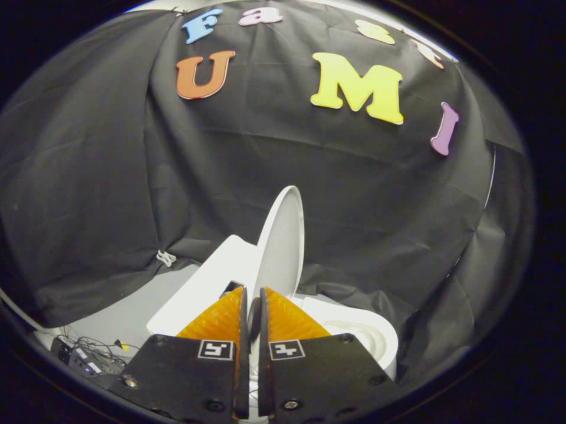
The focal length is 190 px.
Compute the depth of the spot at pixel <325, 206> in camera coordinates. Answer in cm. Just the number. 92.4
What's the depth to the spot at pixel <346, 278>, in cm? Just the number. 110.7
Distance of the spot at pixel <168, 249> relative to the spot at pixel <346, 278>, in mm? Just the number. 1264
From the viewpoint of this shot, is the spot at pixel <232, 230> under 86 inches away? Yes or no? Yes
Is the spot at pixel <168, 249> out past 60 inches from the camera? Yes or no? No
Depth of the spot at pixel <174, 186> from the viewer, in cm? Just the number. 107.9
